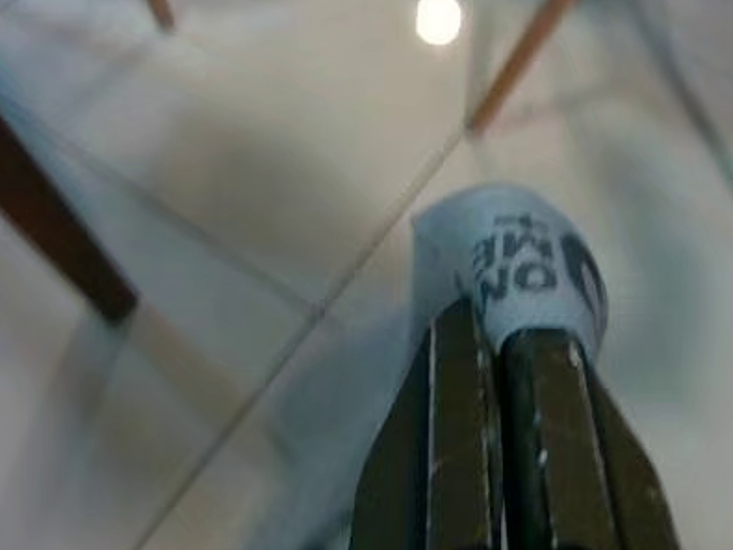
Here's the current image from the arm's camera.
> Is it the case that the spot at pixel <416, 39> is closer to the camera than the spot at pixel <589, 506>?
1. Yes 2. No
2
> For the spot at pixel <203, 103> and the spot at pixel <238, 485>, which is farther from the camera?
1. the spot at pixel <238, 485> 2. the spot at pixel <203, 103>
2
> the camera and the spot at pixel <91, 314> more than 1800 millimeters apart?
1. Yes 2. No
2
